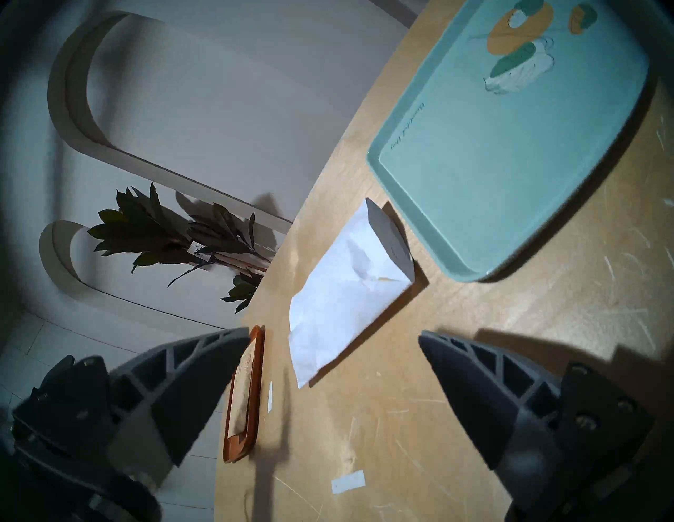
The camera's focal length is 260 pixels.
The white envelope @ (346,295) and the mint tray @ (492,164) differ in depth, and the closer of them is the mint tray.
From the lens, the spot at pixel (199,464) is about 1.698 m away.
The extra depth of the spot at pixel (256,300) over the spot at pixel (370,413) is 0.473 m.
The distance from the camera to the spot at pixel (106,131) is 1.250 m.
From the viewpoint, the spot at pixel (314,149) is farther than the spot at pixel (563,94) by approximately 1.402 m.
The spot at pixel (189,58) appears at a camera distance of 1.127 m.
